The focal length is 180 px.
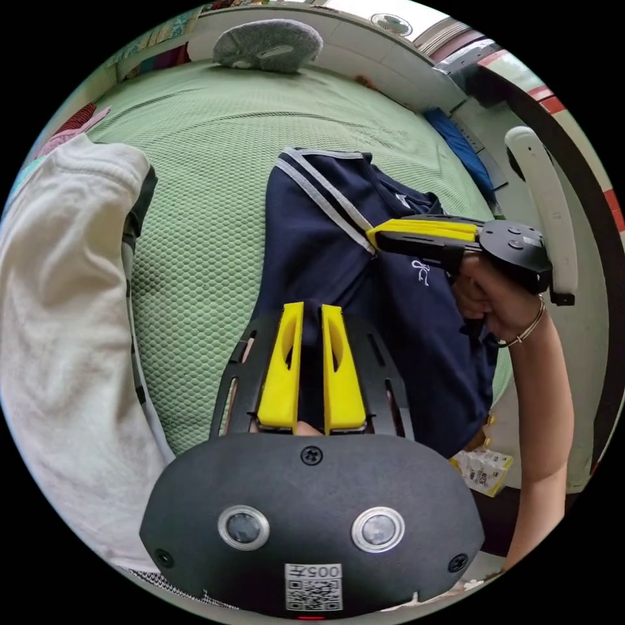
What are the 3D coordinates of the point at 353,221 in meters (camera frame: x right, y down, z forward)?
(0.051, -0.129, 0.223)

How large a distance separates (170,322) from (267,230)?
5.48 inches

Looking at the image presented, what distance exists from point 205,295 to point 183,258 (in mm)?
47

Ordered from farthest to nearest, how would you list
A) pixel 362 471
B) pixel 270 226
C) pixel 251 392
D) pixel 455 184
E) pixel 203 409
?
pixel 455 184 > pixel 270 226 > pixel 203 409 > pixel 251 392 > pixel 362 471

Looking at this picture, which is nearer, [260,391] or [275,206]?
[260,391]

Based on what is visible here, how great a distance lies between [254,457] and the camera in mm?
45

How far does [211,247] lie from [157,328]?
9.9 centimetres

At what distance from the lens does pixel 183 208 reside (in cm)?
15.4

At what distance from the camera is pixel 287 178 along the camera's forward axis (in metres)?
0.190

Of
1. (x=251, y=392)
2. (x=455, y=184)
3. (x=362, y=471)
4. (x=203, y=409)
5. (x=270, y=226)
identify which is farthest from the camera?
(x=455, y=184)

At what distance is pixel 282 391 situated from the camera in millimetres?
72

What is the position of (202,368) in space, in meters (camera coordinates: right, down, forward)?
(-0.110, 0.050, 0.154)

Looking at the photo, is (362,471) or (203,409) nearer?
(362,471)

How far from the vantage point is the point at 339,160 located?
20.9 centimetres

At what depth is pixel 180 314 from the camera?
15.0cm

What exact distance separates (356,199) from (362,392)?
0.823 feet

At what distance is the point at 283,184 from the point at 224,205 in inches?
3.00

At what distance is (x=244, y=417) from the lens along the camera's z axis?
6.2 centimetres

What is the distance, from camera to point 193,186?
0.519ft

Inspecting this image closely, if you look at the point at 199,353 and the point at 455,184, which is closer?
the point at 199,353

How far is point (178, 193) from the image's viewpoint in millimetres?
151

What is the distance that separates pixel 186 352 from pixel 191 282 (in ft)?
0.227

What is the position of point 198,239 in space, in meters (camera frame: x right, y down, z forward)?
(-0.122, -0.081, 0.159)
